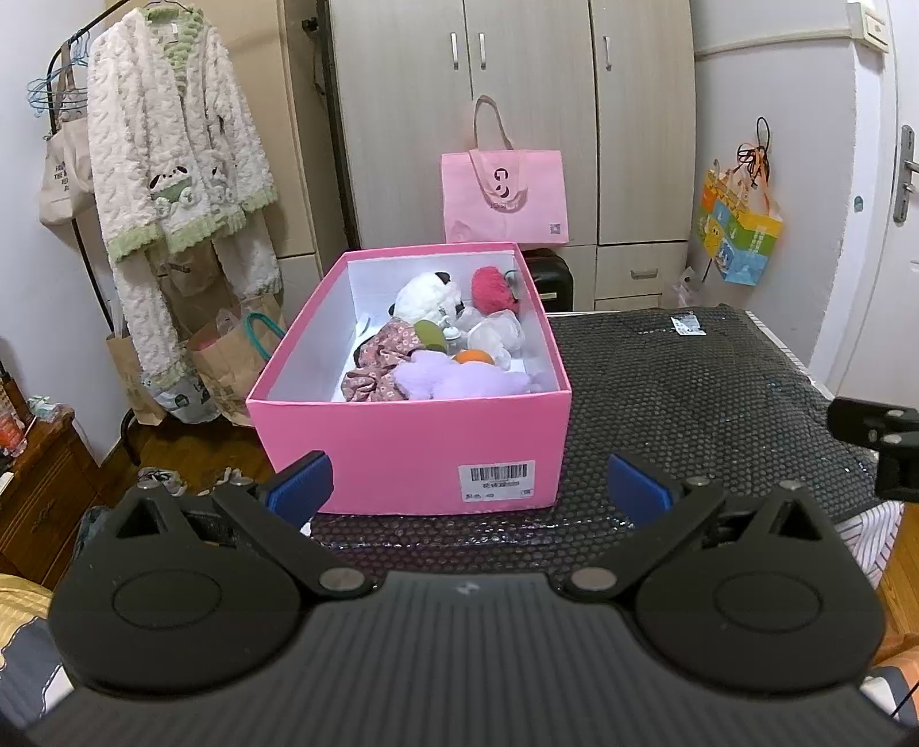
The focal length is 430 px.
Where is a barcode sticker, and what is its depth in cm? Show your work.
Position in the image: (497, 480)
Edges: (460, 485), (535, 479)
Span in pixels = sqrt((535 - 460)^2 + (485 - 479)^2) = 75 px
Physical span ≈ 5.1 cm
Distance = focal length * physical span / span in pixels = 430 * 5.1 / 75 = 29.2 cm
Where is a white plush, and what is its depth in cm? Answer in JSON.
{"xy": [428, 293], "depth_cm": 45.3}
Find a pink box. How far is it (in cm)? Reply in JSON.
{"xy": [402, 443], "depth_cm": 25.8}
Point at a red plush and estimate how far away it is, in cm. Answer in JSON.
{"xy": [491, 288], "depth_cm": 46.3}
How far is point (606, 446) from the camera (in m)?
0.35
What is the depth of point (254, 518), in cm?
7.9
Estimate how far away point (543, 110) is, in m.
1.02
